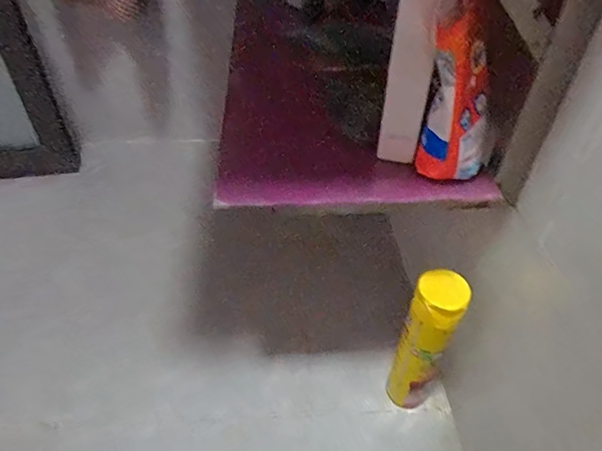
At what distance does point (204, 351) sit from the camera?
76.8cm

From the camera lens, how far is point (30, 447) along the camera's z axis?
2.173ft

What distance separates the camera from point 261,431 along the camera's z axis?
0.662 m

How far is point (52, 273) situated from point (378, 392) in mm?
666

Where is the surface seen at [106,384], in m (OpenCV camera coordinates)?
(-0.326, 0.266, 0.738)

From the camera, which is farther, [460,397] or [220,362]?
[220,362]

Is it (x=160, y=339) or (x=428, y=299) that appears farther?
(x=160, y=339)

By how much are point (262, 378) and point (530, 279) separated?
1.402ft

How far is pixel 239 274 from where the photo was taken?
79.9 centimetres

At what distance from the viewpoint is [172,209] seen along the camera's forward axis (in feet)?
2.849

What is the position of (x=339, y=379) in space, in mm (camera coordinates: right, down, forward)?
(65, 260, 747)

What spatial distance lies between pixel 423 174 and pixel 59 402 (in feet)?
2.193

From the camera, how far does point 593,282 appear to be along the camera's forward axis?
53.6 centimetres

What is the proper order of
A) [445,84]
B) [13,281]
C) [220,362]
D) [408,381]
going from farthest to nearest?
1. [13,281]
2. [220,362]
3. [408,381]
4. [445,84]

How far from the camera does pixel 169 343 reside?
78.8 centimetres

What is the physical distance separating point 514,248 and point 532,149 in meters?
0.158

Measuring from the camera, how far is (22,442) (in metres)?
0.667

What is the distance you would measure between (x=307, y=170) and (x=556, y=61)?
0.953ft

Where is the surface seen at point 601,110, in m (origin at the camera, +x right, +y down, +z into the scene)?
(0.300, -0.115, 0.440)

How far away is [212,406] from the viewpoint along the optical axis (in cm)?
69.5

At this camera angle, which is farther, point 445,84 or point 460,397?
point 460,397

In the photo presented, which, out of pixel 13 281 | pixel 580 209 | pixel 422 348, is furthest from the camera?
pixel 13 281

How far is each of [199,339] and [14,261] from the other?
41.8 centimetres
